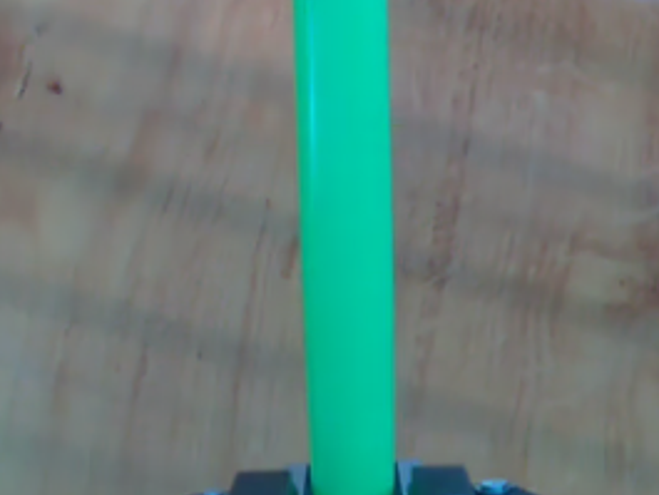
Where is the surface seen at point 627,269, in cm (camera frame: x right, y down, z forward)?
(8.9, 0.7, 33.4)

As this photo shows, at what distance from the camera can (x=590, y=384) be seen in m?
0.327

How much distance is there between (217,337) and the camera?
1.059 ft

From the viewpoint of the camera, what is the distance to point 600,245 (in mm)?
336

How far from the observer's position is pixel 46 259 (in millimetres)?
324

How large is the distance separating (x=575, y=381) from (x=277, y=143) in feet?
0.368

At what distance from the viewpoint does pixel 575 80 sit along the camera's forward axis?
13.59 inches

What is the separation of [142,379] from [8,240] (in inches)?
2.19

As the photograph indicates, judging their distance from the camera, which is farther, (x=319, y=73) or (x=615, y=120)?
(x=615, y=120)

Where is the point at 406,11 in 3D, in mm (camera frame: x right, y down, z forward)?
(24, -74, 347)

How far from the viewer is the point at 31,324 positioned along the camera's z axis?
320mm

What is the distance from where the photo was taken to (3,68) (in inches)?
13.16

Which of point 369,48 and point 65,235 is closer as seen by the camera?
point 369,48

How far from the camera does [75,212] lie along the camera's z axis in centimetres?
32.7

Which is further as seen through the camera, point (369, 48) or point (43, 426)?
point (43, 426)

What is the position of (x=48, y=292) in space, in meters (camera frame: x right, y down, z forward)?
(-0.079, 0.012, 0.322)

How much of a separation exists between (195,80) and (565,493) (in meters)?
0.161

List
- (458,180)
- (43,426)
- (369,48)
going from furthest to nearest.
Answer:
(458,180) > (43,426) > (369,48)

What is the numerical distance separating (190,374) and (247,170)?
0.202 feet

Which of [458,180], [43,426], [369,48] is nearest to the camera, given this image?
[369,48]

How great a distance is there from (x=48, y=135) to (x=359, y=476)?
0.212 metres

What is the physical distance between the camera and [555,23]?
1.143 ft
